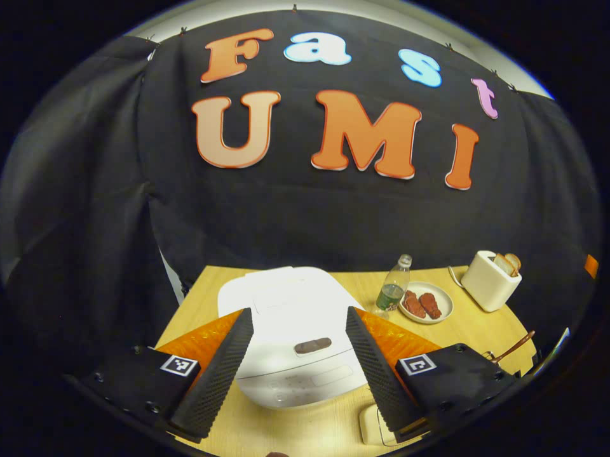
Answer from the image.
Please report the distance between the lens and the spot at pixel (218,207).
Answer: about 692 millimetres
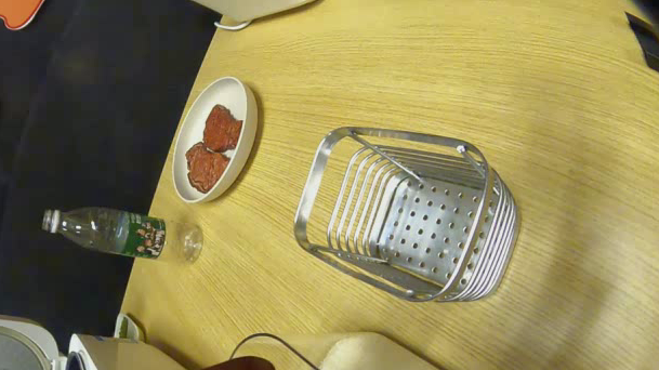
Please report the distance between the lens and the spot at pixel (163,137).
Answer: about 678 millimetres
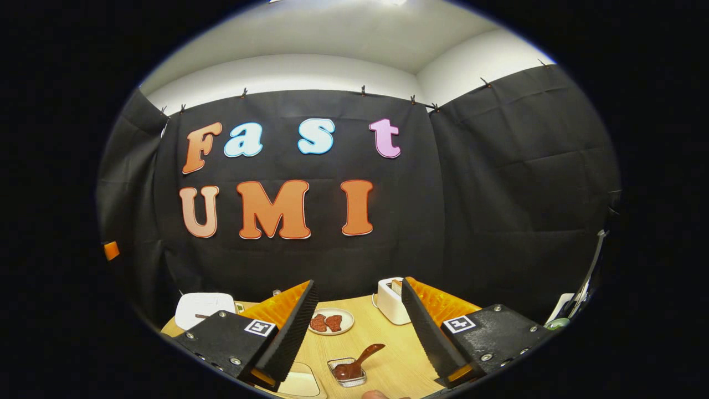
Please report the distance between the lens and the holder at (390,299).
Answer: about 536 millimetres
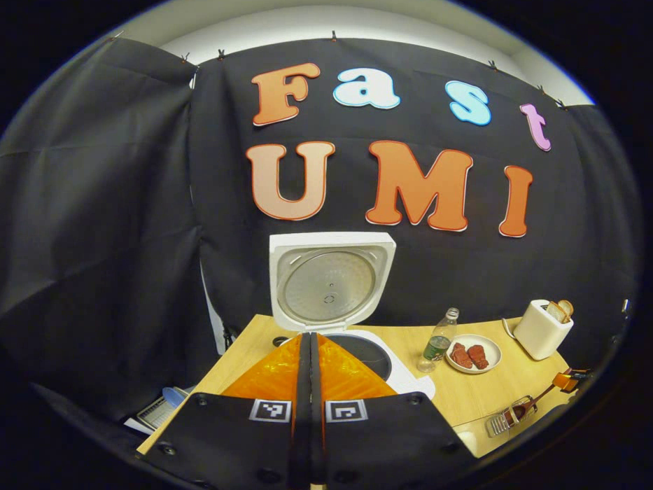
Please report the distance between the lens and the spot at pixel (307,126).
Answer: about 653 millimetres
